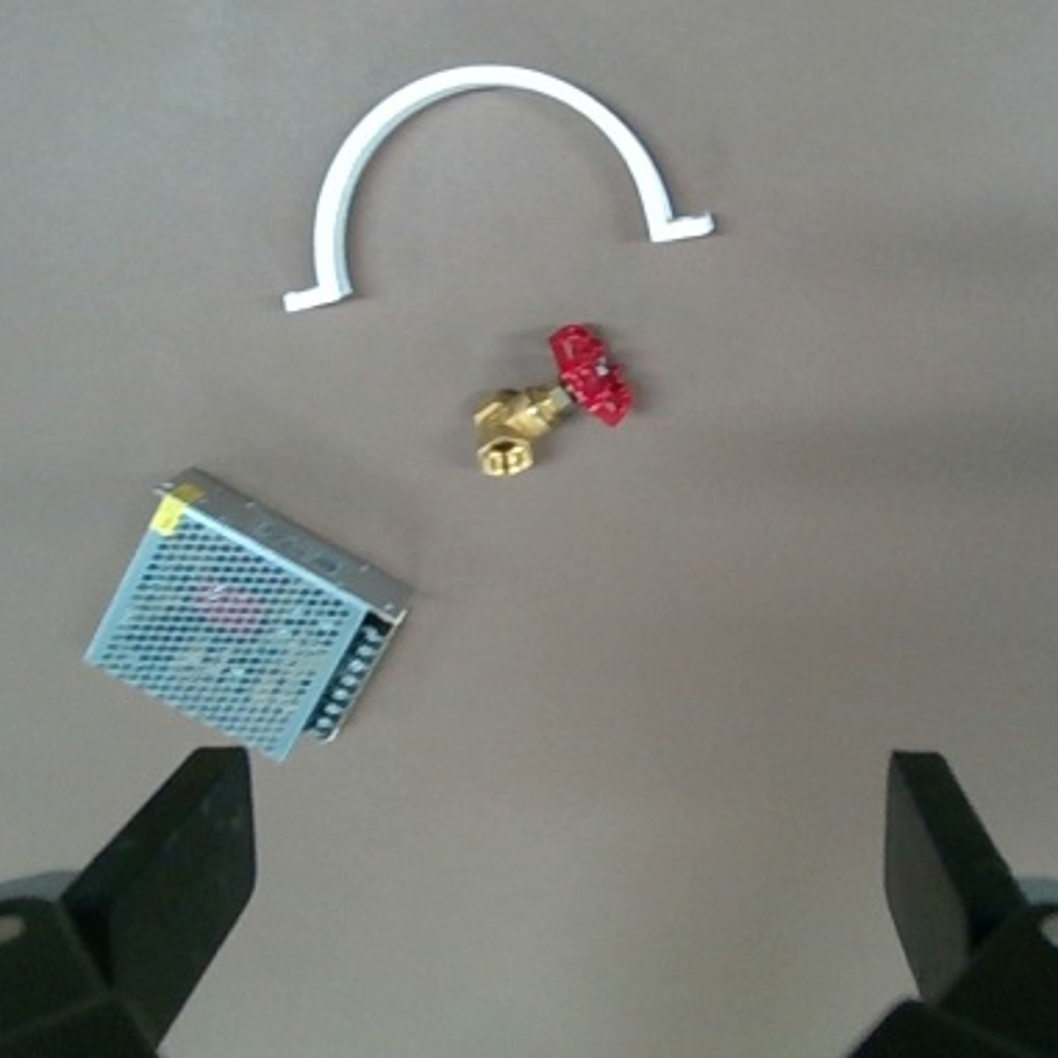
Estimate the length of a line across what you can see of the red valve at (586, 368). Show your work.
True span ≈ 4.9 cm
Endpoints: (558, 329), (621, 418)
Span in pixels = √((621 − 558)² + (418 − 329)²) = 109 px
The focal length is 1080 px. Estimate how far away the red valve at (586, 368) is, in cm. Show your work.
Depth = focal length × true span ÷ span in pixels = 1080 × 4.9 ÷ 109 = 48.6 cm
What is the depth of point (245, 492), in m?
0.54
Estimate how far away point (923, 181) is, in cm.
50.0
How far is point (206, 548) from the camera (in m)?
0.51
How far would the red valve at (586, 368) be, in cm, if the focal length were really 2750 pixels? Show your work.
Depth = focal length × true span ÷ span in pixels = 2750 × 4.9 ÷ 109 = 123.6 cm
